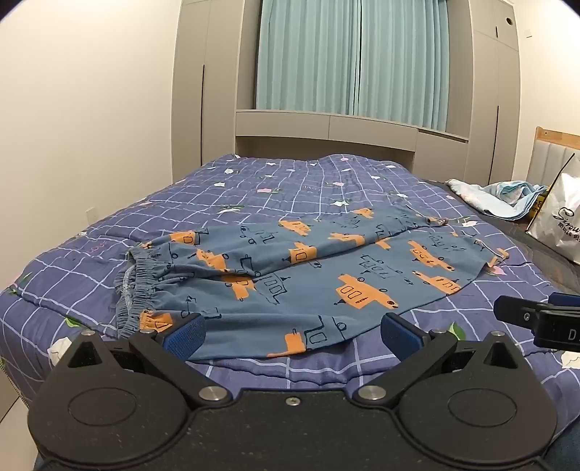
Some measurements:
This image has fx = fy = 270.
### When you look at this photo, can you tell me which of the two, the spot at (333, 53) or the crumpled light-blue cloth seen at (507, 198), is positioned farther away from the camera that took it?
The spot at (333, 53).

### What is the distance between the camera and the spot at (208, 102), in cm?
177.3 centimeters.

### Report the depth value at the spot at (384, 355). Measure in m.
0.212 meters.

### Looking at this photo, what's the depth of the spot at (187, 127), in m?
1.860 meters.

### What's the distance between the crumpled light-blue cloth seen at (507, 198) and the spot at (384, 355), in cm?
129.6 centimeters.

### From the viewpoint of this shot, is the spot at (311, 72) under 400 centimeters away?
Yes.

